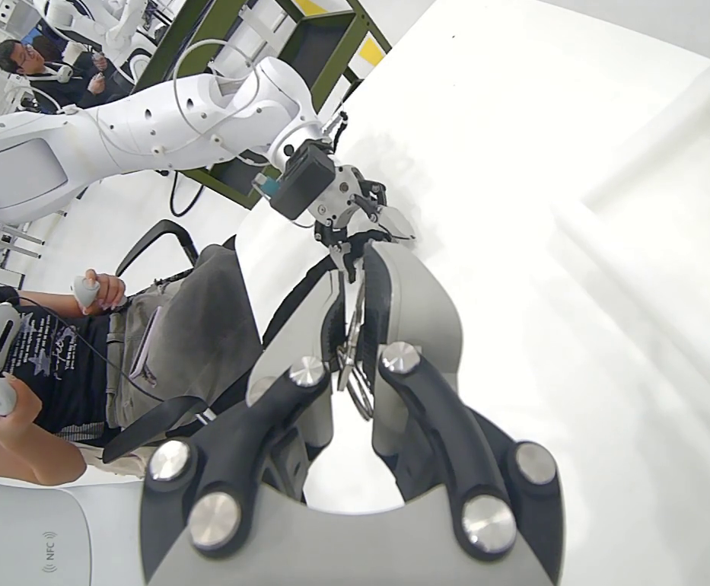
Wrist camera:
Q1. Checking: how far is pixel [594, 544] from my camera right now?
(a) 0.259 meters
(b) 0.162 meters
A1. a

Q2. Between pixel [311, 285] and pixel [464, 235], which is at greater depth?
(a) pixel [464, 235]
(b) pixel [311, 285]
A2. b

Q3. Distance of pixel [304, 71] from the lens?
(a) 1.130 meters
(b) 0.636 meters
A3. a

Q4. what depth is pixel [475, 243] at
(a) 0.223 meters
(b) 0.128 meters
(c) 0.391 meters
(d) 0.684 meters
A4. c

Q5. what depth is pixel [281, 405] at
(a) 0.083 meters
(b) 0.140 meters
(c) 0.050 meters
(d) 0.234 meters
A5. a

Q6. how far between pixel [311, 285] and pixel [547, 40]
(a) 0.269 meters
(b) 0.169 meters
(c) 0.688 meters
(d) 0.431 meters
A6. d

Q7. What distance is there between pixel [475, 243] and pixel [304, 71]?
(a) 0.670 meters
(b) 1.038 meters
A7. b

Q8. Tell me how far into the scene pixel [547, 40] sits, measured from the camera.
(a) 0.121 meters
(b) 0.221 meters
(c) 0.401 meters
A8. c

